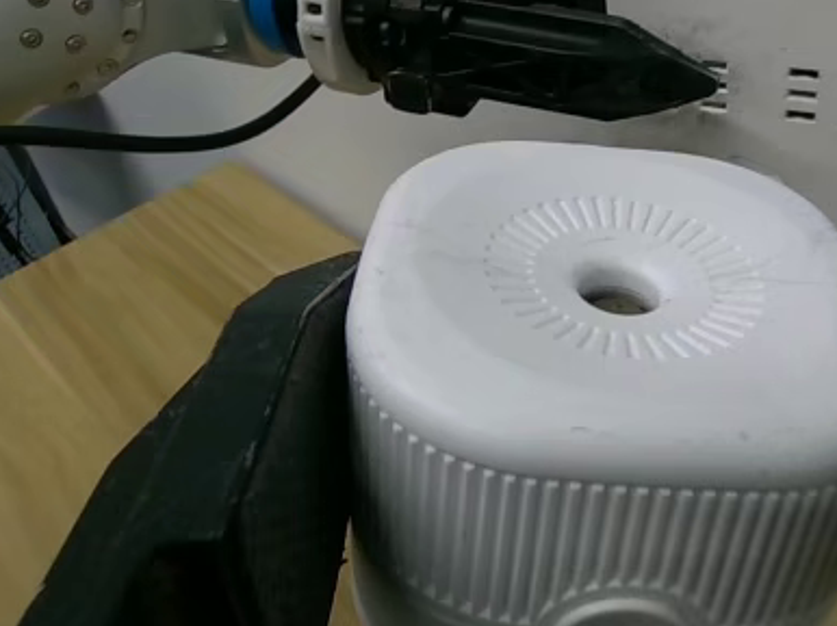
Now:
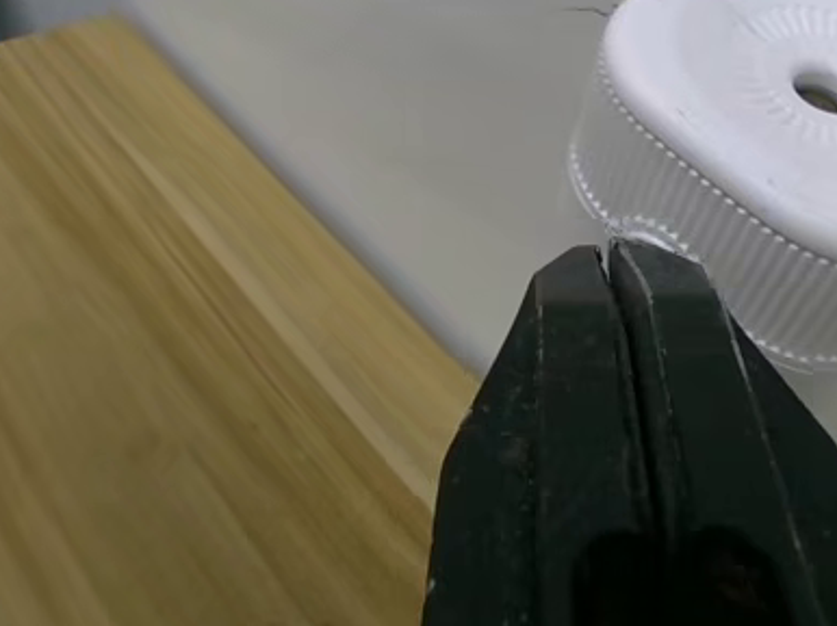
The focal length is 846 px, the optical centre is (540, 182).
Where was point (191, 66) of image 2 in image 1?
[301, 185]
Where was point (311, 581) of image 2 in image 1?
hidden
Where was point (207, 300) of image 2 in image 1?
hidden
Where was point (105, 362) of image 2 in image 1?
hidden
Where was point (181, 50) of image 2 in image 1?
[291, 175]
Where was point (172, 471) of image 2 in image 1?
hidden
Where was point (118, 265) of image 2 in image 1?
hidden
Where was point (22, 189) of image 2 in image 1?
[195, 300]
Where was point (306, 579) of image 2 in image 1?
hidden
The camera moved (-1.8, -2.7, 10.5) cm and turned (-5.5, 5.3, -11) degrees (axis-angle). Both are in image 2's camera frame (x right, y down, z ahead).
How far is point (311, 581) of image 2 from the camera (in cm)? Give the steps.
Match in image 1: hidden, so can't triangulate
Depth ≈ 28.6 cm
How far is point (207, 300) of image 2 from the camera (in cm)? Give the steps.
Match in image 1: hidden, so can't triangulate
Depth ≈ 37.3 cm
